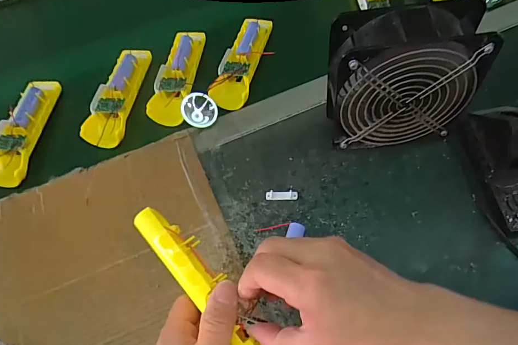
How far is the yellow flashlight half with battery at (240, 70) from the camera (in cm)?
48.5
